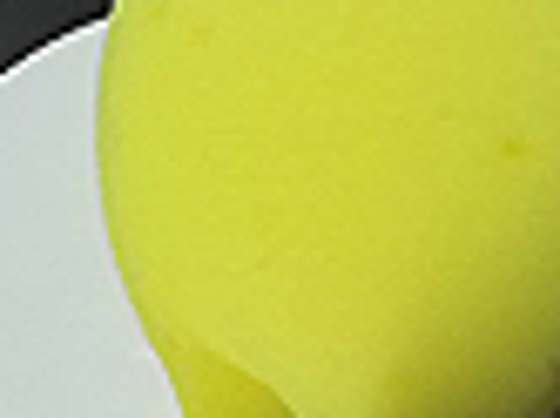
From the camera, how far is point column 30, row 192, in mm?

288 mm

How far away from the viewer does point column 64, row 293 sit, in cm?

26.7 cm

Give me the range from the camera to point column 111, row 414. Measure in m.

0.244 m

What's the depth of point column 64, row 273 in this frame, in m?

0.268 m

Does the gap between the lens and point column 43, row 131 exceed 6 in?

yes

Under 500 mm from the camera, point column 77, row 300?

yes

